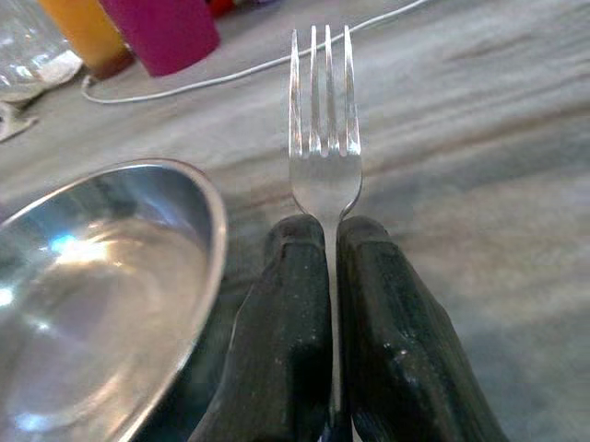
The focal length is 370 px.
Query: Between the point at (514, 208) and the point at (33, 25), which is nearer the lens? Format: JSON
Result: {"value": "point at (514, 208)"}
Query: Which is nearer in depth, the point at (423, 192) or the point at (320, 269)? Format: JSON
Result: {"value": "point at (320, 269)"}
Query: Where along the depth axis is the fork near (326, 179), counting from the camera (centimetres)? Format: JSON
Result: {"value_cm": 12.5}
